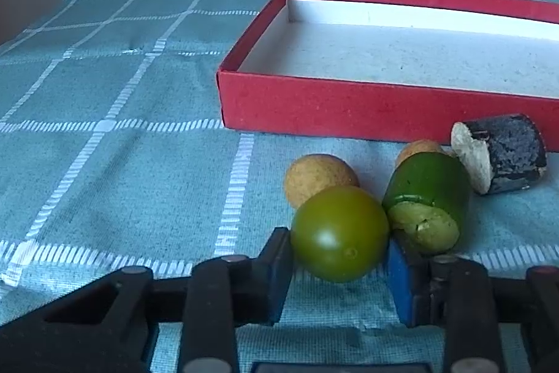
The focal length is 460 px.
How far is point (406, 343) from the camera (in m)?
0.14
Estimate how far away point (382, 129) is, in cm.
23.0
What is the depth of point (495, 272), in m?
0.16
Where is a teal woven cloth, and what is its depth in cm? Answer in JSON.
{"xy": [84, 153], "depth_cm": 22.3}
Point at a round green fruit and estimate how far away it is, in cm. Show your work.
Location: (339, 233)
Edge pixels: (306, 267), (374, 199)
Size in pixels = sqrt((374 - 306)**2 + (267 - 199)**2) = 96 px
True size ~ 3.0 cm
Depth = focal length * true size / size in pixels = 460 * 3.0 / 96 = 14.4 cm
